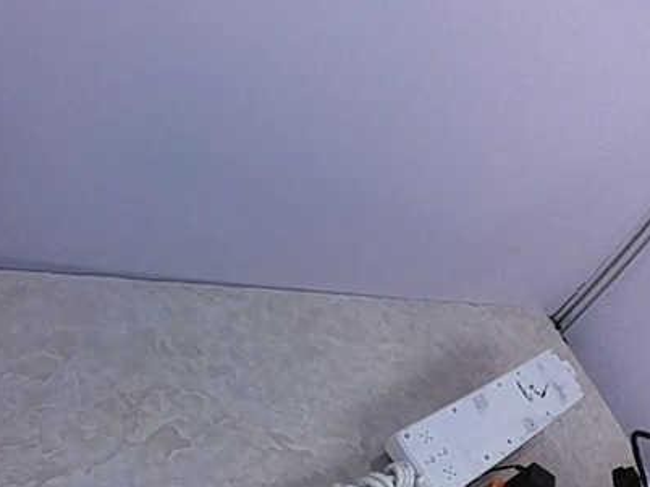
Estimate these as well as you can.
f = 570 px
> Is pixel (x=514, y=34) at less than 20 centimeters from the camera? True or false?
false
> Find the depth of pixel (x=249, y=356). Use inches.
Somewhere near 22.8 inches.
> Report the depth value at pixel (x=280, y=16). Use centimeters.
44.5 centimeters or so.
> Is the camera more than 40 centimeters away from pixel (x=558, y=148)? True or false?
true
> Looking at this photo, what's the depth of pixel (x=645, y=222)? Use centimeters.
About 94.6 centimeters from the camera.
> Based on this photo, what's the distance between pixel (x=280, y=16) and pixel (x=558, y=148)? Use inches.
Roughly 17.0 inches in a straight line.
